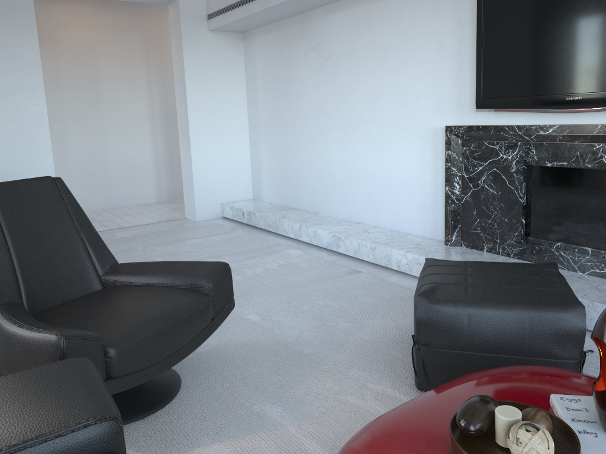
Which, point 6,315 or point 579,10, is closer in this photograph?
point 6,315

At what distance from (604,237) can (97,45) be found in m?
5.63

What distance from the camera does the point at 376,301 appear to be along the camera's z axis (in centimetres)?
286

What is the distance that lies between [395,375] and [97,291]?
125cm

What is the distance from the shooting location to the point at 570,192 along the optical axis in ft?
9.03

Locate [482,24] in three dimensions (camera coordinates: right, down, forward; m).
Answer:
(1.00, -1.01, 2.91)

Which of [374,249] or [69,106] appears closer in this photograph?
[374,249]

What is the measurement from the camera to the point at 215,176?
5.42 meters

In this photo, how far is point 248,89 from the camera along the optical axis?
5.45 m

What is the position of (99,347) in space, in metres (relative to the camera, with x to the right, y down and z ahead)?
(-0.61, 0.42, 1.57)

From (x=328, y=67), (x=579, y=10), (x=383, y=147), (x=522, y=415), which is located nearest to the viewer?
(x=522, y=415)

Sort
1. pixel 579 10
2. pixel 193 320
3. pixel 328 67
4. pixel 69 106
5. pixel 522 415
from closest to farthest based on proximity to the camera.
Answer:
pixel 522 415, pixel 193 320, pixel 579 10, pixel 328 67, pixel 69 106

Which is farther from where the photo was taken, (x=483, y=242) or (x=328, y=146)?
(x=328, y=146)

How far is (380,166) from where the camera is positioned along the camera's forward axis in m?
3.93

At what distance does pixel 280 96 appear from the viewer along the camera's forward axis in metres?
4.95

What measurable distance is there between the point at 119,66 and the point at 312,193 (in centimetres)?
317

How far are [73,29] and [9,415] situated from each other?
19.0 feet

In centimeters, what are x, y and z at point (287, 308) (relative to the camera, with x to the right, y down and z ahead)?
(-8, 55, 282)

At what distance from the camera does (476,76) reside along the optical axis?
2.98 m

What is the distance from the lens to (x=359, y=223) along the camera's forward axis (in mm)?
4192

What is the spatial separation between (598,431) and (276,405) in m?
1.06

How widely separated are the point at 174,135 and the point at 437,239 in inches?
168

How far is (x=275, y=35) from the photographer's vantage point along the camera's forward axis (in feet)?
16.1
